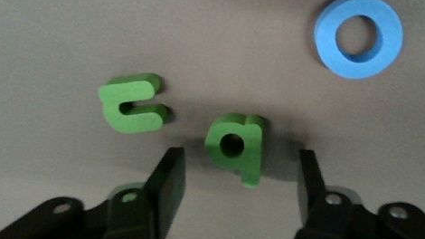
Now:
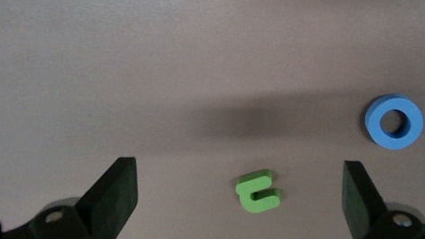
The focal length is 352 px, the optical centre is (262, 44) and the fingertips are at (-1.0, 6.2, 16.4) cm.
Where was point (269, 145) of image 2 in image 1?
[162, 37]
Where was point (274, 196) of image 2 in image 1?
[155, 115]
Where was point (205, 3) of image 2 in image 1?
out of view
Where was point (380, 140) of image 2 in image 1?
[331, 62]
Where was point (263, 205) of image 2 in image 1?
[137, 123]
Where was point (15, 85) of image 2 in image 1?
out of view
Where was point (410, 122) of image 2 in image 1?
[381, 39]
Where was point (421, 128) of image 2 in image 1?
[397, 50]
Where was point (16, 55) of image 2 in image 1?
out of view
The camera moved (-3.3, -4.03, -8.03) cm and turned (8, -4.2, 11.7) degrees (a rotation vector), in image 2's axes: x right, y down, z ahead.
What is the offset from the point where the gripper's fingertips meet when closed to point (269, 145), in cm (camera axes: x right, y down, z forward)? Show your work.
In image 1: (162, 37)
Lens distortion: small
Corrected for the turn = (162, 37) rotated by (-8, 4.2, -11.7) degrees = (194, 103)
Parallax in x = 194 - 269 = -75 px
Pixels from centre = 194 - 262 = -68 px
Depth = (focal length × move right - pixels from centre × move ahead) / parallax = (352 × (-3.3) - (-68) × (-8.03)) / (-75) = (-1161.6 - 546.04) / (-75) = -1707.64 / (-75) = 22.8 cm
Right of the camera = (x - centre x) × depth / focal length = (269 - 262) × 22.8 / 352 = 0.5 cm
Down from the camera = (y - centre y) × depth / focal length = (145 - 44) × 22.8 / 352 = 6.5 cm
From the fingertips = (right, down, depth) - fingertips = (0.5, 6.5, 22.8) - (-1.0, 6.2, 16.4) = (1.5, 0.3, 6.4) cm
Is that point where the fingertips would close? no
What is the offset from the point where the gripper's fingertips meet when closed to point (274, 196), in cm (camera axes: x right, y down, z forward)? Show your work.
In image 1: (155, 115)
Lens distortion: small
Corrected for the turn = (155, 115) rotated by (-8, 4.2, -11.7) degrees = (201, 184)
Parallax in x = 201 - 274 = -73 px
Pixels from centre = 201 - 262 = -61 px
Depth = (focal length × move right - pixels from centre × move ahead) / parallax = (352 × (-3.3) - (-61) × (-8.03)) / (-73) = (-1161.6 - 489.83) / (-73) = -1651.43 / (-73) = 22.6 cm
Right of the camera = (x - centre x) × depth / focal length = (274 - 262) × 22.6 / 352 = 0.8 cm
Down from the camera = (y - centre y) × depth / focal length = (196 - 44) × 22.6 / 352 = 9.8 cm
From the fingertips = (right, down, depth) - fingertips = (0.8, 9.8, 22.6) - (-1.0, 6.2, 16.4) = (1.8, 3.6, 6.2) cm
Is that point where the fingertips would close? no
